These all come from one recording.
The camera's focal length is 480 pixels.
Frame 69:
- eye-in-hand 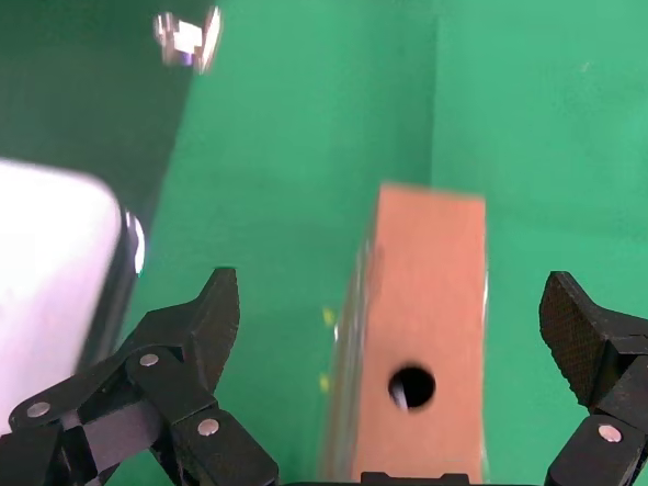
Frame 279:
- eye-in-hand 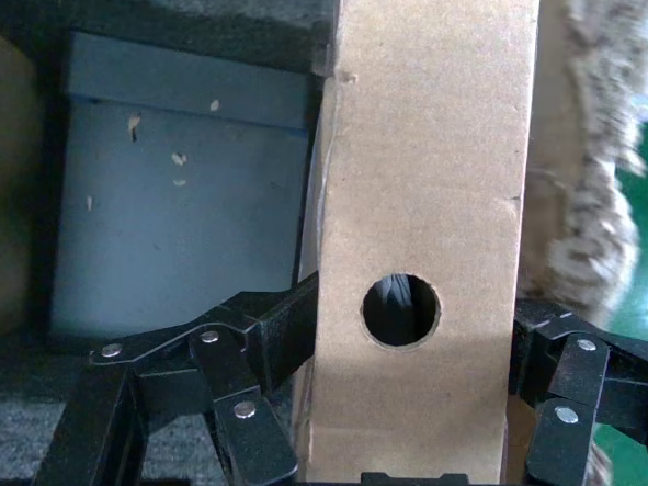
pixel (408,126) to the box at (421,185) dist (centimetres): 1.5
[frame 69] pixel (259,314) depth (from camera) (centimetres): 43.2
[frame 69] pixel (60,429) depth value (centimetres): 8.8
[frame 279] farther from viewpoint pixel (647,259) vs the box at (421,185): pixel (647,259)
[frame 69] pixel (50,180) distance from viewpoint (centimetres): 47.9
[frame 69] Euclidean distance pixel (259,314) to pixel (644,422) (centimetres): 37.2
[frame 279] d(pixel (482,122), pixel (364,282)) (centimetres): 4.9
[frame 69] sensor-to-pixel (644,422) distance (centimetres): 7.9
